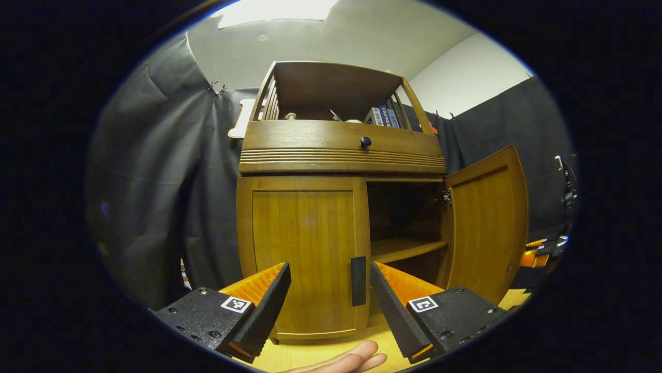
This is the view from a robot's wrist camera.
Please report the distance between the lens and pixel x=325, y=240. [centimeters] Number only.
30.1
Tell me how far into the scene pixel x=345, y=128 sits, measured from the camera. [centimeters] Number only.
35.8
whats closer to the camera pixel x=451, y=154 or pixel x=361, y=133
pixel x=361, y=133
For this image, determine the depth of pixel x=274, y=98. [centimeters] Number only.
55.6
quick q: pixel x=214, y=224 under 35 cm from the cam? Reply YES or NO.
NO
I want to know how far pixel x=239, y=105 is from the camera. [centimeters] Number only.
70.1
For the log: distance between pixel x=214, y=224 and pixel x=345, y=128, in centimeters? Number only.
65.1
